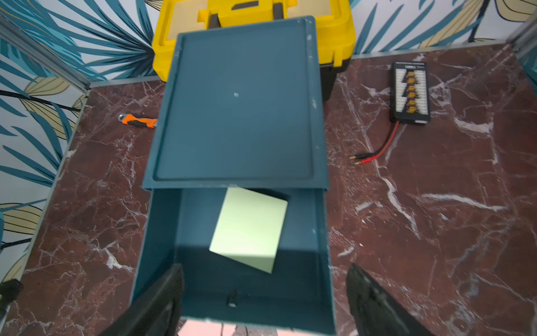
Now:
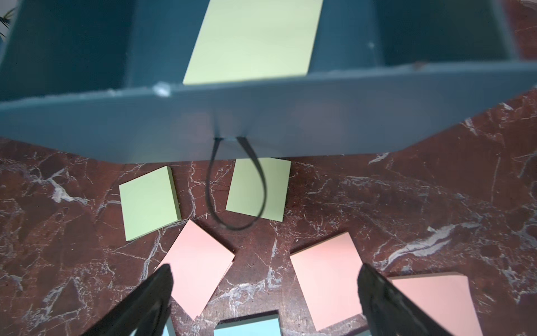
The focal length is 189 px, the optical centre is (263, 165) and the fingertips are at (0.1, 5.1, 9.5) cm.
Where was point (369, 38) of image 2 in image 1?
[312, 226]
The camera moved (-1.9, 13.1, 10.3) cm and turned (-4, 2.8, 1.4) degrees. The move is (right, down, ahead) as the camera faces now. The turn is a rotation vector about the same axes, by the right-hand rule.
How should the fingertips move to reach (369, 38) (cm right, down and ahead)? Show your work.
Match in image 1: (312, 226)
Lens distortion: small, but non-square pixels can throw off triangulation
Depth by eye ≈ 12.6 cm
Right of the camera ≈ 7.1 cm
Down from the camera ≈ -7.9 cm
From the fingertips = (right, down, depth) - fingertips = (7.1, -7.9, 12.6) - (0.1, 5.1, 9.5) = (7.0, -13.0, 3.1) cm
Between the fingers? no
